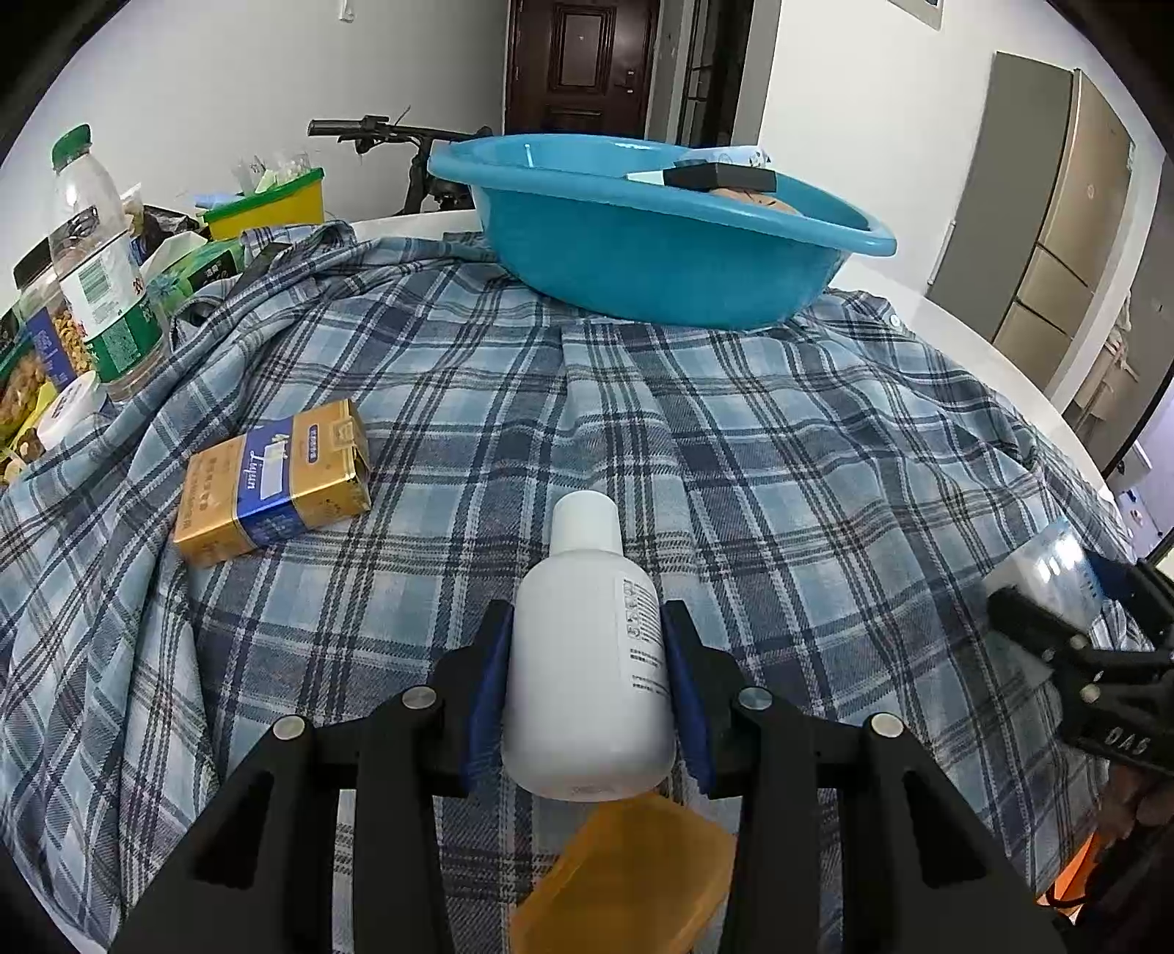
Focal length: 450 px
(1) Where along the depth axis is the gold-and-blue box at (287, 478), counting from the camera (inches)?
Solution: Its depth is about 5.6 in.
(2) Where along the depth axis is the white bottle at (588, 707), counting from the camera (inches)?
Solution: Its depth is about 3.3 in.
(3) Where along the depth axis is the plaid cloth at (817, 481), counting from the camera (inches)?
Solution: Its depth is about 7.5 in.
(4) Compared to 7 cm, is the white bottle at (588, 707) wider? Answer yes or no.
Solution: No.
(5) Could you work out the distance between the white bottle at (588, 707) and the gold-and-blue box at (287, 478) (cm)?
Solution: roughly 13.5 cm
